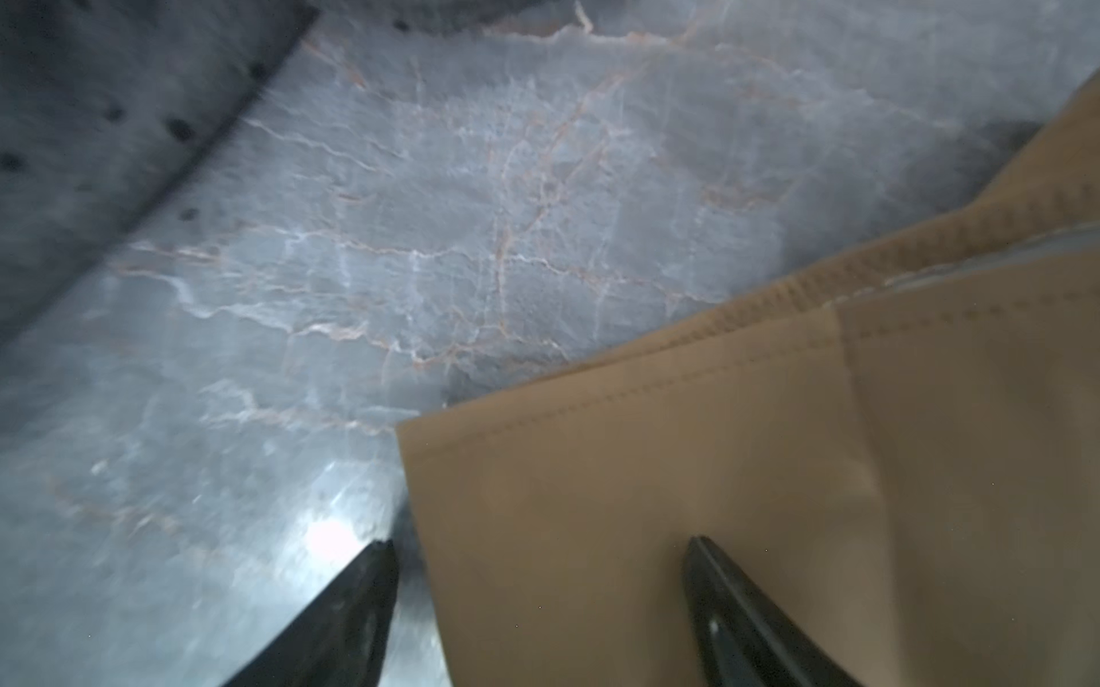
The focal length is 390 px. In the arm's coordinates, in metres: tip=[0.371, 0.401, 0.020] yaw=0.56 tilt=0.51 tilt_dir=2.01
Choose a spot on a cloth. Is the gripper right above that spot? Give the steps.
Cloth: at (857, 423)
Spot straight below the gripper: (542, 562)
Offset right in the picture ≈ 0.078 m
Offset up in the picture ≈ 0.032 m
Picture right, in the arm's axes = (cos(yaw), sin(yaw)) = (cos(0.56), sin(0.56)) = (0.847, 0.531)
Picture up, in the arm's axes = (-sin(yaw), cos(yaw)) = (-0.531, 0.847)
Move = offset right × picture right + offset up × picture up = 0.078 × (0.847, 0.531) + 0.032 × (-0.531, 0.847) = (0.049, 0.069) m
Goal = tip + move = (0.371, 0.401) + (0.049, 0.069) = (0.420, 0.470) m
Length of the move = √(0.049² + 0.069²) = 0.085 m
Lined up (within 0.02 m)? 0.085 ≥ 0.02, so no
